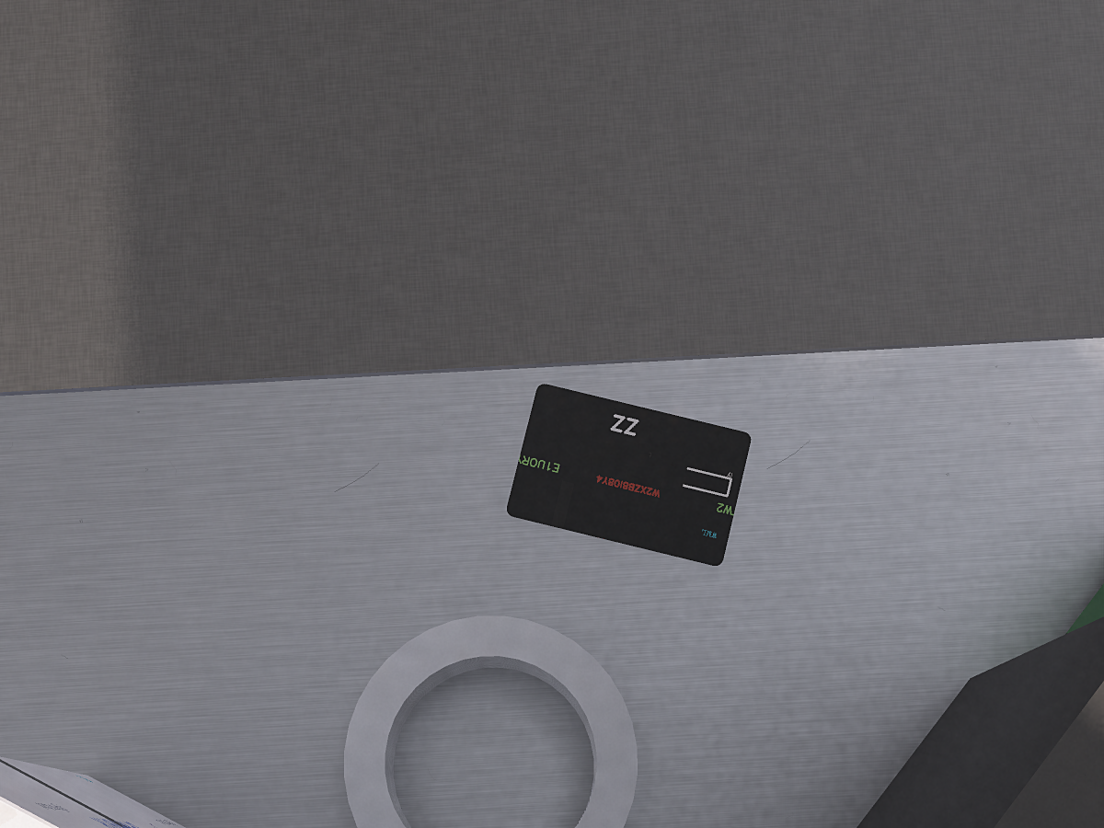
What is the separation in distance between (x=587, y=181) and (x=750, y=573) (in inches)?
39.44

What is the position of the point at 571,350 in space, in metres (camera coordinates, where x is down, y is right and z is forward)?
(-0.051, 0.016, 1.817)

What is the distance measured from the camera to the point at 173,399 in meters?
0.889

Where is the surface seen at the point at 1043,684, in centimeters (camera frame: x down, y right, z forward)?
(8.0, 14.5, 67.2)

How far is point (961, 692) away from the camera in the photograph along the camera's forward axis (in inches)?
33.83

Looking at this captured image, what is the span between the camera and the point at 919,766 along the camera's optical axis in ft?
2.662

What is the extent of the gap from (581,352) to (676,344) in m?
0.076

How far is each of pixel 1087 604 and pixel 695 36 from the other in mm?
1081

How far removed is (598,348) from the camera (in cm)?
181.7

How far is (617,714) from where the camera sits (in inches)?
32.16

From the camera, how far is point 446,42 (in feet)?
6.128

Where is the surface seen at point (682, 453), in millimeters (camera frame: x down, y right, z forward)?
(15, 51, 884)

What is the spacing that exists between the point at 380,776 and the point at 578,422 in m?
0.163

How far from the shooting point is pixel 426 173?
6.055 ft

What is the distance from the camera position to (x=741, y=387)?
0.890 meters

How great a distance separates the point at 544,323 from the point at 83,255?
0.376 m

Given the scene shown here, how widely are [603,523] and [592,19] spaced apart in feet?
3.476

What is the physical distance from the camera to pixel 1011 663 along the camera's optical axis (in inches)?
30.75
